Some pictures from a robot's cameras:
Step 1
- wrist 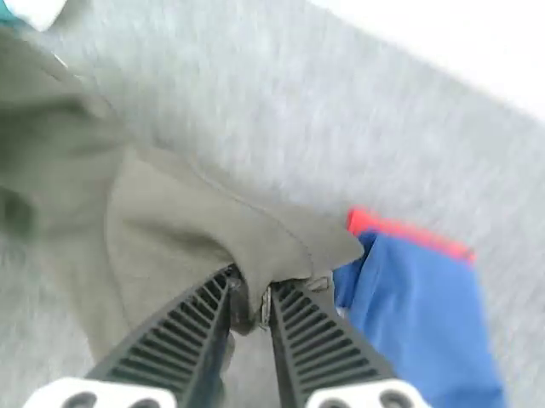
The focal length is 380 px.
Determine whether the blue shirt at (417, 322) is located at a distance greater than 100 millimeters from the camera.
Yes
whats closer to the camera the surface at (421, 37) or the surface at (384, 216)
The surface at (384, 216)
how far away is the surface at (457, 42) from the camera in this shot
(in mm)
473 millimeters
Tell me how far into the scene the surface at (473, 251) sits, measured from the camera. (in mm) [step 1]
400 millimeters
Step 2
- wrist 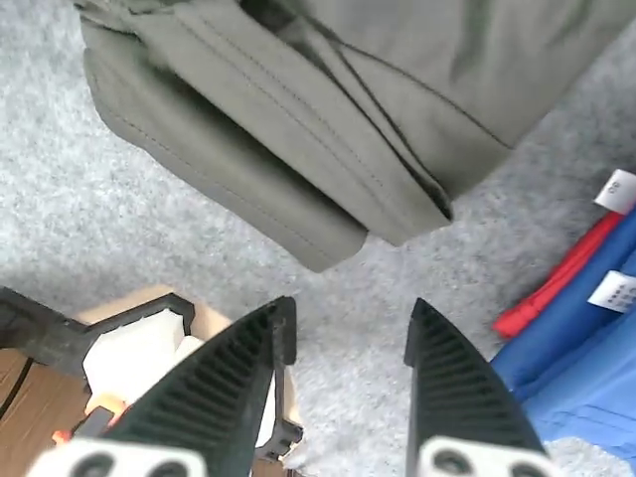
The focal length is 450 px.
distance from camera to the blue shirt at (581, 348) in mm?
166 millimeters
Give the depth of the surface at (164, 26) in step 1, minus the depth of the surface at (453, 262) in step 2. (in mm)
170 millimeters
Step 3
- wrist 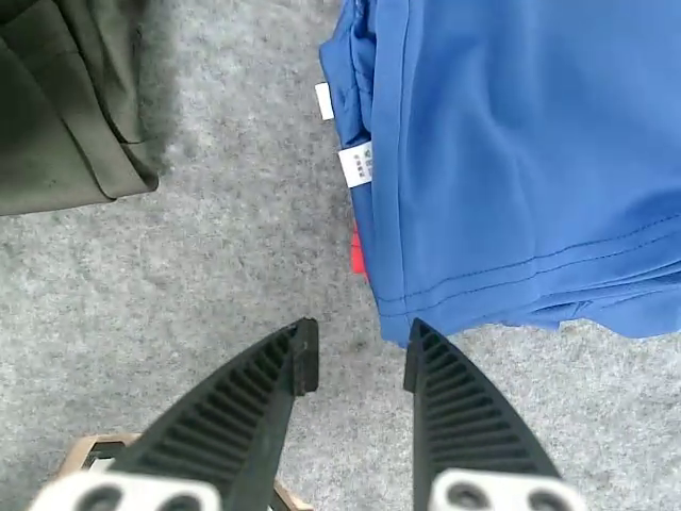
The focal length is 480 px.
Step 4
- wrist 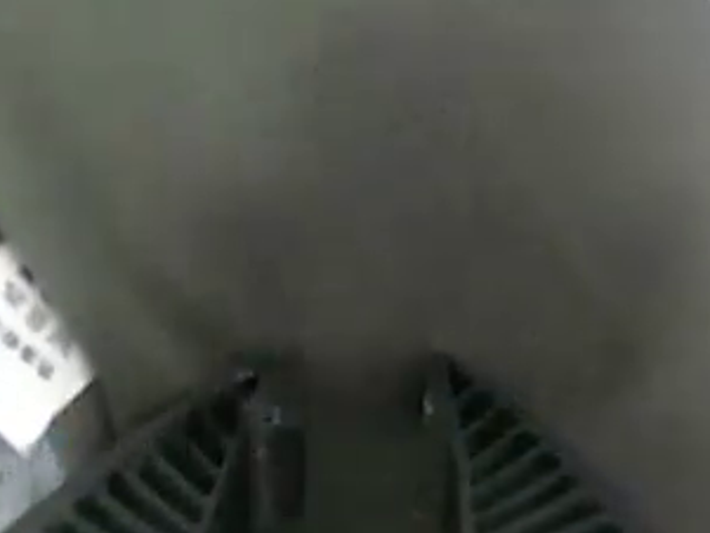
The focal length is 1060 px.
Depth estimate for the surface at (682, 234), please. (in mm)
142 millimeters
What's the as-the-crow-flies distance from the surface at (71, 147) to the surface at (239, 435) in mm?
50 millimeters
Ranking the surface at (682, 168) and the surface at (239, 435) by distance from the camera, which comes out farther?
The surface at (682, 168)
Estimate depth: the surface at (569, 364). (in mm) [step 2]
164 millimeters
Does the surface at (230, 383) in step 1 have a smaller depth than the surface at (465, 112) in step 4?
No
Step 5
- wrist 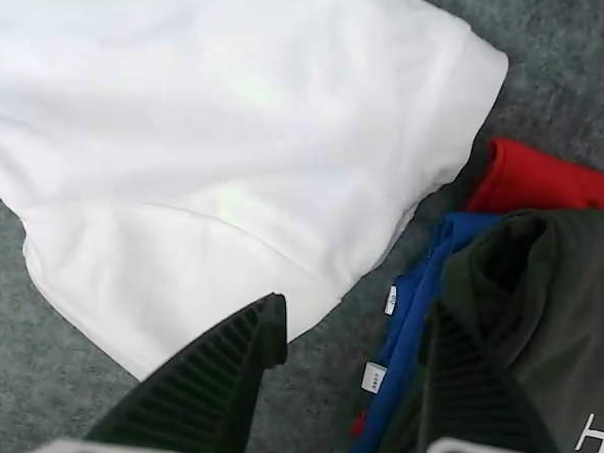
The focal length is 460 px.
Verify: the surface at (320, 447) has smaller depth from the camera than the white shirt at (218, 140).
No
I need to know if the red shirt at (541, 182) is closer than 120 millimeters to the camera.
No
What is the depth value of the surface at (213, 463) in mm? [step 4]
116 millimeters
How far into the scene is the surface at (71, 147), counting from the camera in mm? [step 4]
144 millimeters
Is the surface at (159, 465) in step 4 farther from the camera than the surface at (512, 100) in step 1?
No
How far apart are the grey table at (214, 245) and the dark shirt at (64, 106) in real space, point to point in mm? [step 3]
78 millimeters
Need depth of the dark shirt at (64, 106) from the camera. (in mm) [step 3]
183 millimeters
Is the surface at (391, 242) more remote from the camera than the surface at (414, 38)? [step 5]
Yes
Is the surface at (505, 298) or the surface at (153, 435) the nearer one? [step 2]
The surface at (153, 435)
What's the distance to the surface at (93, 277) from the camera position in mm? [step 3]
217 millimeters
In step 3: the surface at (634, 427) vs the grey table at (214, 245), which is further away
The surface at (634, 427)
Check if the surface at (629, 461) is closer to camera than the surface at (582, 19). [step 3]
No
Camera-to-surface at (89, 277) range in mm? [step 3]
216 millimeters
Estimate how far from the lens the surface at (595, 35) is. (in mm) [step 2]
151 millimeters
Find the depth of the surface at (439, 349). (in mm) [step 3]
118 millimeters
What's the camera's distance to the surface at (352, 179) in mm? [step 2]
174 millimeters
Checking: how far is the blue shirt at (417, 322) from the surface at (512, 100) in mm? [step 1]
327 millimeters
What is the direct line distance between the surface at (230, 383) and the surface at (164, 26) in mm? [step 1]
329 millimeters
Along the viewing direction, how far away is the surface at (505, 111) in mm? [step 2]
166 millimeters
